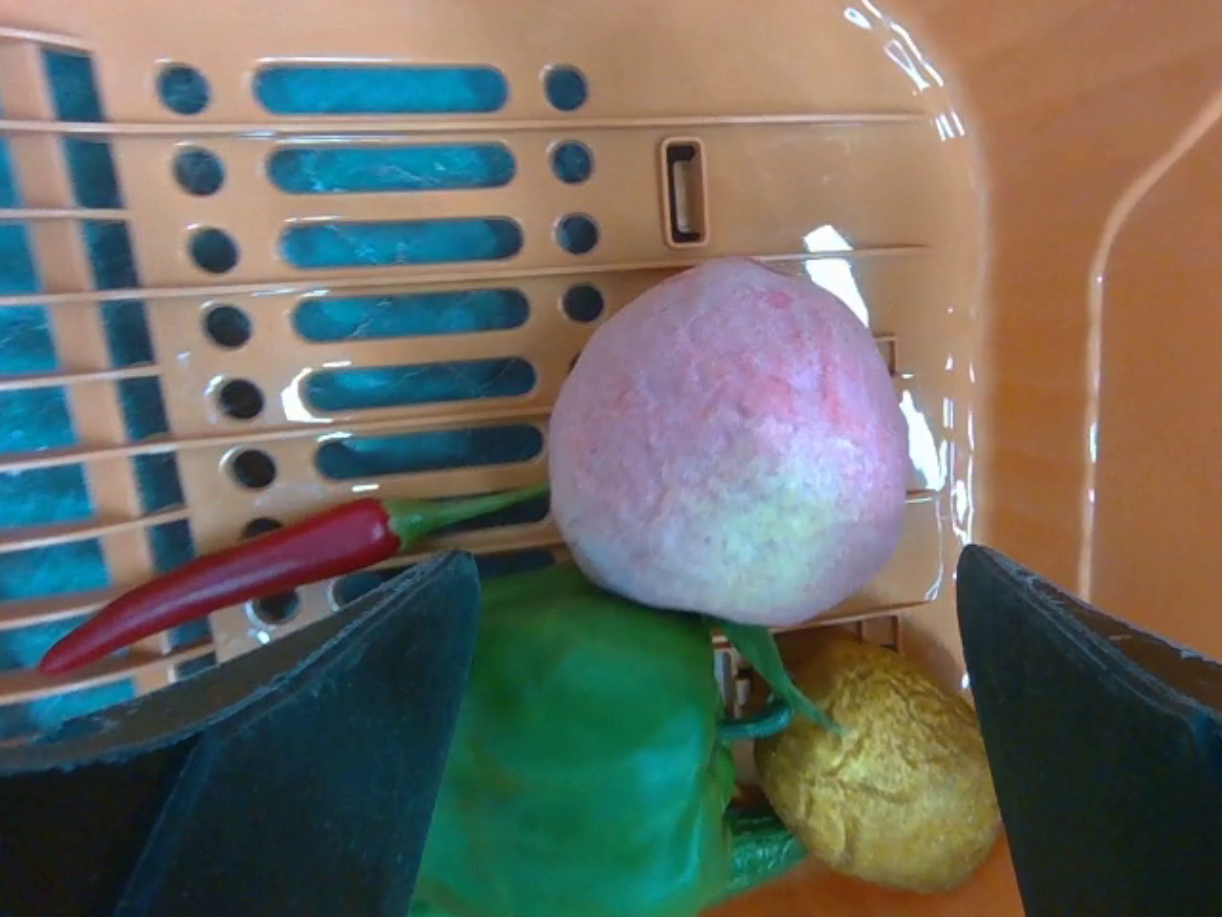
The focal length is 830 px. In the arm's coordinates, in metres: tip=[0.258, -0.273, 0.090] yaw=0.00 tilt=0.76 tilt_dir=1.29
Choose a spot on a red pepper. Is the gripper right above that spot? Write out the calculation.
Red pepper: pixel (359, 533)
Going straight down, the gripper lands at: (714, 563)
Offset right in the picture ≈ -0.067 m
Offset up in the picture ≈ -0.002 m
Picture right, in the arm's axes = (cos(yaw), sin(yaw)) = (cos(0.00), sin(0.00)) = (1.000, 0.000)
Picture up, in the arm's axes = (-sin(yaw), cos(yaw)) = (0.000, 1.000)
Move = offset right × picture right + offset up × picture up = -0.067 × (1.000, 0.000) + (-0.002) × (0.000, 1.000) = (-0.067, -0.002) m
Goal = tip + move = (0.258, -0.273) + (-0.067, -0.002) = (0.191, -0.275) m
Distance to move = √((-0.067)² + (-0.002)²) = 0.067 m
Lined up (within 0.02 m)? 0.067 ≥ 0.02, so no
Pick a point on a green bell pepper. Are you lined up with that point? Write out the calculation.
Green bell pepper: pixel (585, 826)
Going straight down, the gripper lands at: (714, 563)
Offset right in the picture ≈ -0.025 m
Offset up in the picture ≈ -0.044 m
Picture right, in the arm's axes = (cos(yaw), sin(yaw)) = (cos(0.00), sin(0.00)) = (1.000, 0.000)
Picture up, in the arm's axes = (-sin(yaw), cos(yaw)) = (0.000, 1.000)
Move = offset right × picture right + offset up × picture up = -0.025 × (1.000, 0.000) + (-0.044) × (0.000, 1.000) = (-0.025, -0.044) m
Goal = tip + move = (0.258, -0.273) + (-0.025, -0.044) = (0.233, -0.317) m
Distance to move = √((-0.025)² + (-0.044)²) = 0.051 m
Lined up (within 0.02 m)? 0.051 ≥ 0.02, so no
